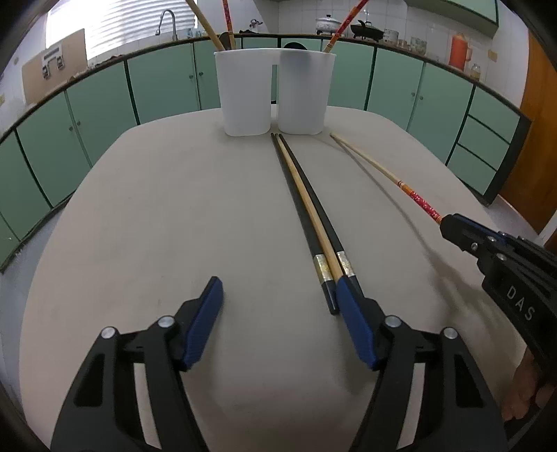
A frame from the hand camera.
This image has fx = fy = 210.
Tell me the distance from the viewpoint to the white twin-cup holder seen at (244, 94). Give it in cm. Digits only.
22.4
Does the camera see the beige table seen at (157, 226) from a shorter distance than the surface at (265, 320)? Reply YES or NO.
NO
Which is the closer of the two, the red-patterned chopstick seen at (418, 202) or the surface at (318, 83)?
red-patterned chopstick seen at (418, 202)
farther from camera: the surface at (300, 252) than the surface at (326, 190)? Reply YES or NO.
NO
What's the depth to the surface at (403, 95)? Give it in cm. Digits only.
108.3
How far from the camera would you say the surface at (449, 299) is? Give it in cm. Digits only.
11.5
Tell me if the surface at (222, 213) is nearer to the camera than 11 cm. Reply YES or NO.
NO
